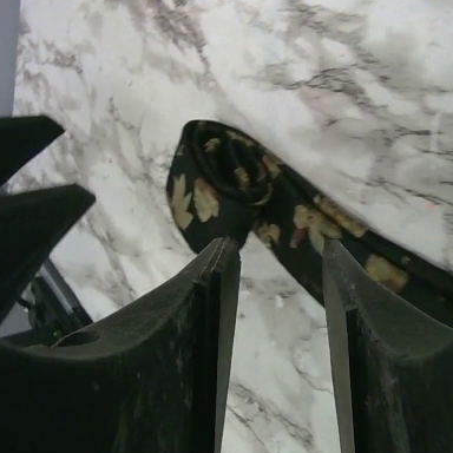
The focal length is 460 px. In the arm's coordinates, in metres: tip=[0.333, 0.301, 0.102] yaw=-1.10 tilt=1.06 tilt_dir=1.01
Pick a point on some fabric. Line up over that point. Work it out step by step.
Fabric: at (230, 189)
Spot straight below the gripper: (410, 227)
Error right in the picture ≈ -0.082 m
Error up in the picture ≈ 0.018 m
Picture right, in the arm's axes = (cos(yaw), sin(yaw)) = (cos(-1.10), sin(-1.10)) = (0.454, -0.891)
Picture up, in the arm's axes = (-sin(yaw), cos(yaw)) = (0.891, 0.454)
Move = error right × picture right + error up × picture up = -0.082 × (0.454, -0.891) + 0.018 × (0.891, 0.454) = (-0.021, 0.081) m
Goal = tip + move = (0.333, 0.301) + (-0.021, 0.081) = (0.312, 0.382) m
Length of the move = √((-0.021)² + 0.081²) = 0.084 m
Lined up to begin with (within 0.02 m)? 0.084 ≥ 0.02, so no
